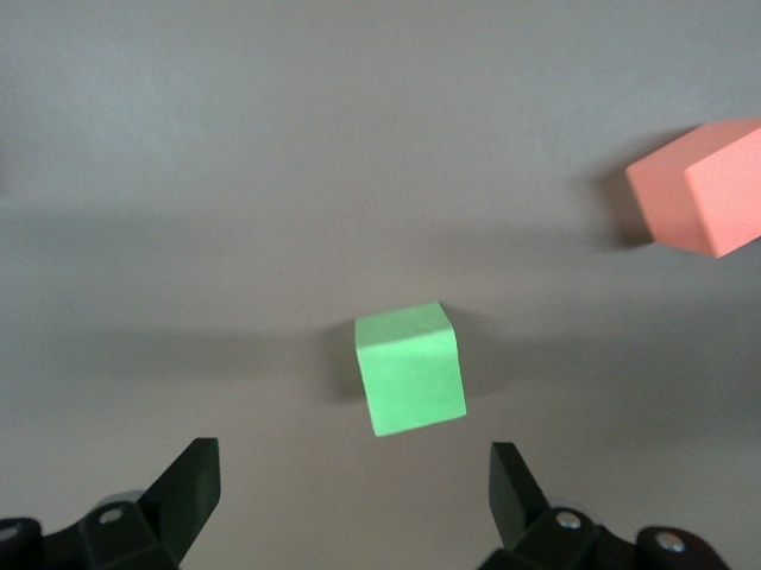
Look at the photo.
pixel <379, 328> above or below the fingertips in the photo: Above.
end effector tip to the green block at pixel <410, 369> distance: 12.0 cm.
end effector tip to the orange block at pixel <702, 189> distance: 23.6 cm.
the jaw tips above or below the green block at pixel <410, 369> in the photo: Below.
